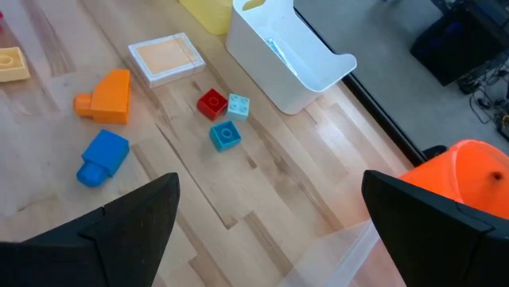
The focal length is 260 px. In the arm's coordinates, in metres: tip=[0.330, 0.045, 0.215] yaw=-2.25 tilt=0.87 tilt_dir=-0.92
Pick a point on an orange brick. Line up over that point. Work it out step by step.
Orange brick: at (103, 106)
Spot straight below the gripper: (208, 243)
Error right in the image ≈ -0.139 m
Error up in the image ≈ 0.142 m
Image right, in the arm's axes = (cos(yaw), sin(yaw)) = (cos(-2.25), sin(-2.25)) = (-0.628, -0.778)
Image up, in the arm's axes = (-sin(yaw), cos(yaw)) = (0.778, -0.628)
Move = error right × image right + error up × image up = -0.139 × (-0.628, -0.778) + 0.142 × (0.778, -0.628) = (0.198, 0.019) m
Target = tip + move = (0.330, 0.045) + (0.198, 0.019) = (0.528, 0.064) m
Length of the move = √(0.198² + 0.019²) = 0.199 m
Lined up before the move (within 0.02 m)? 0.199 ≥ 0.02, so no
